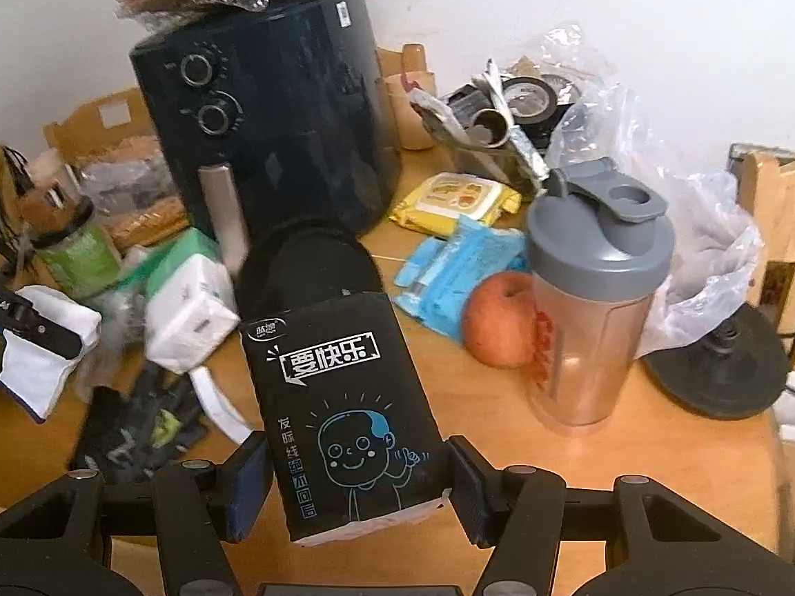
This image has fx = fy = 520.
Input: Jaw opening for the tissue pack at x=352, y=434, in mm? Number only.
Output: 43
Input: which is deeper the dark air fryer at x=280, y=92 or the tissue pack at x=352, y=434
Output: dark air fryer
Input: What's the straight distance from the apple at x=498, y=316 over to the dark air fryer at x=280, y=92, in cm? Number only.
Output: 28.9
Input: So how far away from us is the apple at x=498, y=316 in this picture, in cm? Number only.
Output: 39.8
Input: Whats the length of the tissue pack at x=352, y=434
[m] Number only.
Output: 0.064
